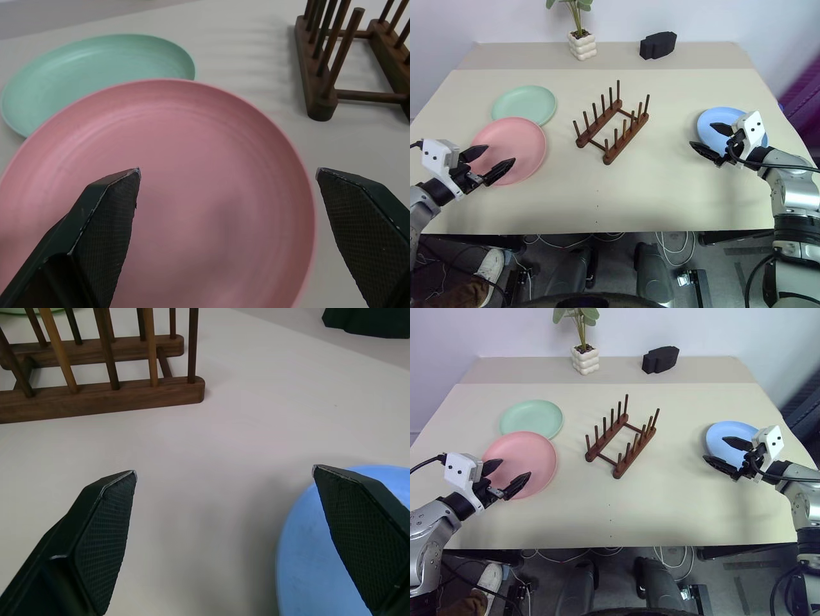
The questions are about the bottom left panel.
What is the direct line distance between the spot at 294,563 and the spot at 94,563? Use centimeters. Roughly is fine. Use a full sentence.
The distance from the spot at 294,563 to the spot at 94,563 is 11 centimeters.
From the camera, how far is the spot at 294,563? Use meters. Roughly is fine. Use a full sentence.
The distance between the lens and the spot at 294,563 is 0.14 meters.
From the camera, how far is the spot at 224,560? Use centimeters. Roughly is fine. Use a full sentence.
Measured from the camera, the spot at 224,560 is 15 centimeters away.
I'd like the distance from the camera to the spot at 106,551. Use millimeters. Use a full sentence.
In camera coordinates, the spot at 106,551 has a depth of 71 millimeters.
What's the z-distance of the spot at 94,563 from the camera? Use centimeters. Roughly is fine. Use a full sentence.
The z-distance from the camera to the spot at 94,563 is 6 centimeters.
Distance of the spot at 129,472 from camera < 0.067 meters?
No
